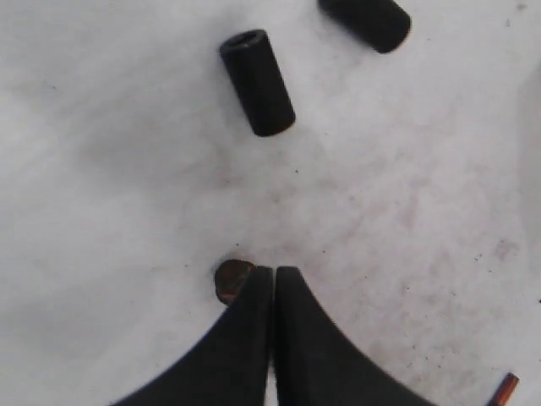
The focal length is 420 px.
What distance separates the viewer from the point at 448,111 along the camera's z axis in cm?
20.8

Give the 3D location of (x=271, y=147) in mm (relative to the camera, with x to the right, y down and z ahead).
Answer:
(0, -15, 172)

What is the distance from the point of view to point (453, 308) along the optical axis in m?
0.274

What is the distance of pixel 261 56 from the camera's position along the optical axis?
13.9 cm

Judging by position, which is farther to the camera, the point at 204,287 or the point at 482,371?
the point at 482,371

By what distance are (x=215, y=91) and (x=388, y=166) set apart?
96 millimetres

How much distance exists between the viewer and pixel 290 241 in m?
0.194

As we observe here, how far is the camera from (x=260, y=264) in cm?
19.2

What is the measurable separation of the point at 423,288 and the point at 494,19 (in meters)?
0.151

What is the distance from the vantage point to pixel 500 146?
0.773ft

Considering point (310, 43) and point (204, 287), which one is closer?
point (310, 43)

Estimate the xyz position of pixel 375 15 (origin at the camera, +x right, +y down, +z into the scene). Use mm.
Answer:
(38, -62, 154)

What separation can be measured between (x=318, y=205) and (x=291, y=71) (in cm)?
6.4

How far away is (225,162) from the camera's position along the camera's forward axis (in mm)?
165

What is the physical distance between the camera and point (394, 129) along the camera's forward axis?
197 mm

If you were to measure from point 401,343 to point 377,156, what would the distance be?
5.29 inches

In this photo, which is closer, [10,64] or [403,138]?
[10,64]

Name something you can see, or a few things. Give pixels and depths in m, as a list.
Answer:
- black sleeve (258, 82): 0.142 m
